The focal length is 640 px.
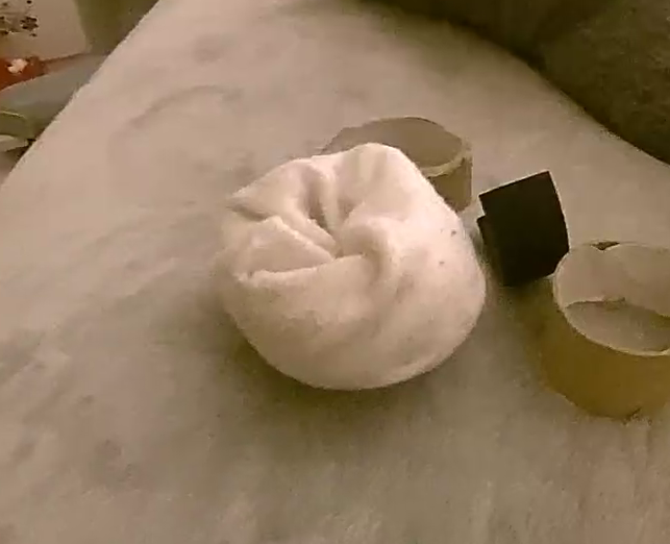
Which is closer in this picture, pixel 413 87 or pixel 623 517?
pixel 623 517

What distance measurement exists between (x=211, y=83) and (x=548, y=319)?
0.789ft

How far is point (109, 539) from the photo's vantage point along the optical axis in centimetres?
12.3

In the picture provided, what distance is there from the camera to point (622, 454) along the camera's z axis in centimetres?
13.9

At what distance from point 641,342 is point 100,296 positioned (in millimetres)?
163

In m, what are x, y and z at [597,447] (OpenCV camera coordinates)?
(0.064, 0.038, 0.141)

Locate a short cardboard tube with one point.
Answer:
(621, 331)

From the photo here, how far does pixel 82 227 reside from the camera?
228 millimetres

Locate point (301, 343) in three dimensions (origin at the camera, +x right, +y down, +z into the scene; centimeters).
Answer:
(-0.7, 1.5, 13.7)

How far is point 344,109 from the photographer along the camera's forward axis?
286mm

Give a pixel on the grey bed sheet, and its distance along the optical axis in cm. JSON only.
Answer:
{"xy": [321, 528], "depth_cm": 12.6}

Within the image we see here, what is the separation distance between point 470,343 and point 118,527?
100 millimetres

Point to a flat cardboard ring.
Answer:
(415, 139)

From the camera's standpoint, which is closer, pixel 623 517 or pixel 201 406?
pixel 623 517

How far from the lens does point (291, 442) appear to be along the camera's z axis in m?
0.14

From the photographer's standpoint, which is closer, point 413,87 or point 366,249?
point 366,249

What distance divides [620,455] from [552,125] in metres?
0.17

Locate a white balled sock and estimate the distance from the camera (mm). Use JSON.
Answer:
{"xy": [352, 282], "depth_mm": 137}

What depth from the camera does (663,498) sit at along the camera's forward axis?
0.13 metres

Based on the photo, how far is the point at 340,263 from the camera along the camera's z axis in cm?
14.0

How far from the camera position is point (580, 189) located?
23.0 centimetres
